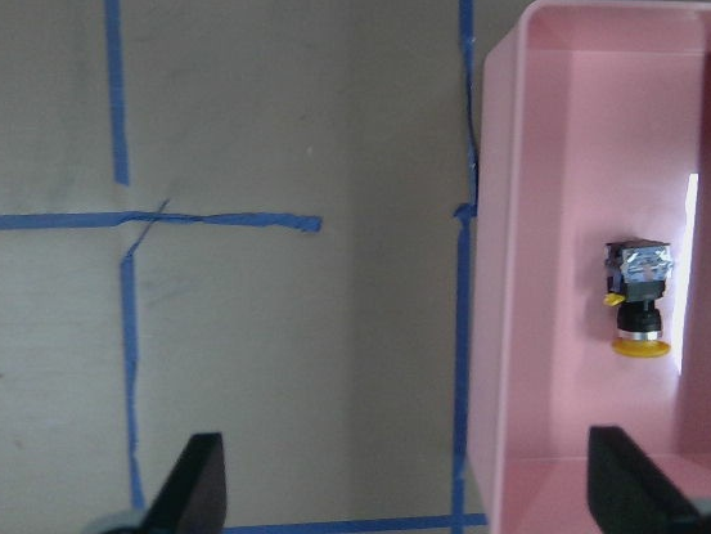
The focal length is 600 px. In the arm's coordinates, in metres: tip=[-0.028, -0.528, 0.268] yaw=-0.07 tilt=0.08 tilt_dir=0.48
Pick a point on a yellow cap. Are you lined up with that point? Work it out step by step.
Yellow cap: at (628, 348)
Spot straight below the gripper: (352, 286)
Offset right in the picture ≈ 0.189 m
Offset up in the picture ≈ -0.045 m
Picture right, in the arm's axes = (cos(yaw), sin(yaw)) = (cos(-0.07), sin(-0.07)) = (0.998, -0.070)
Picture up, in the arm's axes = (-sin(yaw), cos(yaw)) = (0.070, 0.998)
Move = offset right × picture right + offset up × picture up = 0.189 × (0.998, -0.070) + (-0.045) × (0.070, 0.998) = (0.185, -0.058) m
Target = tip + move = (-0.028, -0.528) + (0.185, -0.058) = (0.157, -0.586) m
Distance to move = √(0.185² + (-0.058)²) = 0.194 m
Lined up (within 0.02 m)? 0.194 ≥ 0.02, so no
